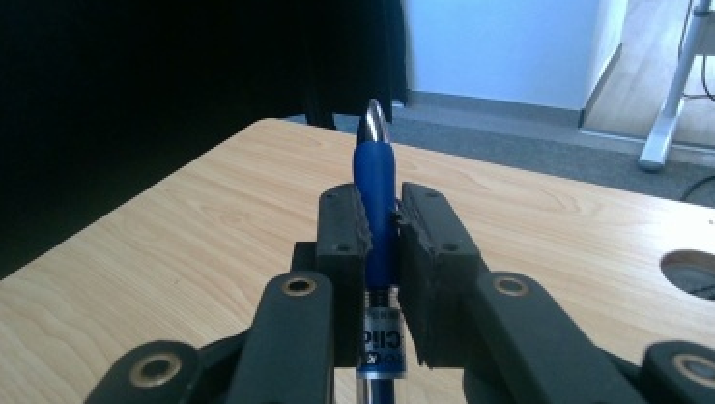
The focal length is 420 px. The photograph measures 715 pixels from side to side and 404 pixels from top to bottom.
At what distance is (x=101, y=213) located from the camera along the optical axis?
1094 millimetres

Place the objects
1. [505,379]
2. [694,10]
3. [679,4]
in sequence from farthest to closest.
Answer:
[679,4]
[694,10]
[505,379]

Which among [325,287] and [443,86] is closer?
[325,287]

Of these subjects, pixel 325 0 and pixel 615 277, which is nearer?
pixel 615 277

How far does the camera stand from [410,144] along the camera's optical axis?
1757 millimetres

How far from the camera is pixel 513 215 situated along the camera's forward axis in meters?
0.392

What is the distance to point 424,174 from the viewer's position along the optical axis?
466mm

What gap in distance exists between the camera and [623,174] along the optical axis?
1.396m

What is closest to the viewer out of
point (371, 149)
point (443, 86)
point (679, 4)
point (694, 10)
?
point (371, 149)

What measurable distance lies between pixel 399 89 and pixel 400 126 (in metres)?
0.168

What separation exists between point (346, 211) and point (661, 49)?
2585 mm

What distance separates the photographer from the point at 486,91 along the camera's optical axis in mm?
1754

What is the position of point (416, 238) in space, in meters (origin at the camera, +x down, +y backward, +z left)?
(0.007, -0.082, -0.011)

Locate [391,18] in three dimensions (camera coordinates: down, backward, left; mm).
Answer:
(-733, -1665, -134)

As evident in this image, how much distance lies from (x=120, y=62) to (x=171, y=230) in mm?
823

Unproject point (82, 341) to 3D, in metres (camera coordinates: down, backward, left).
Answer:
(0.116, -0.342, 0.229)

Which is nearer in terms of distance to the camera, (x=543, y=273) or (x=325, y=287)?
(x=325, y=287)

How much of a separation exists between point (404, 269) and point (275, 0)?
1.512 meters

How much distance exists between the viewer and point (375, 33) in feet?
4.637

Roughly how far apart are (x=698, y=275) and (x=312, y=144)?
16.41 inches

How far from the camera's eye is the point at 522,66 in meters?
1.619

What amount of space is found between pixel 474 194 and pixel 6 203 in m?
1.041

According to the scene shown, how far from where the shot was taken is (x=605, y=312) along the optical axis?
0.982ft
